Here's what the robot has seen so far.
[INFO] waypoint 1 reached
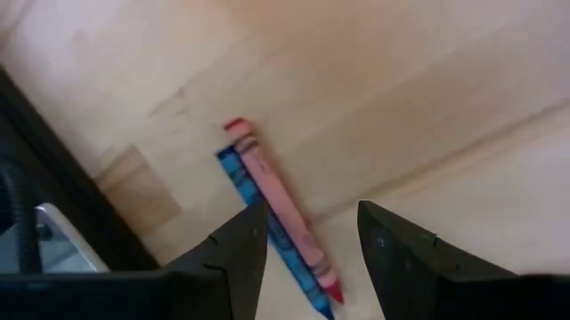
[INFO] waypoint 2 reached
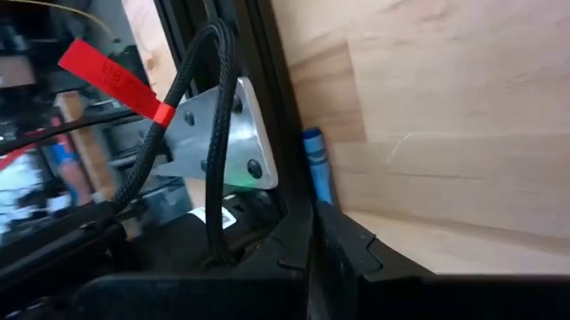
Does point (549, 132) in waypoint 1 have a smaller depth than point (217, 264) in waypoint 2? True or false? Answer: True
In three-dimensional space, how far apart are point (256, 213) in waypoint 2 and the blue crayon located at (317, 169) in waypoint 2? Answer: 0.039 meters
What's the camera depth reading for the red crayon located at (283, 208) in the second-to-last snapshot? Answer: 0.121 meters
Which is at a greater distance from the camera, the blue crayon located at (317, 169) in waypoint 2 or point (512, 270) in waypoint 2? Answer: The blue crayon located at (317, 169) in waypoint 2
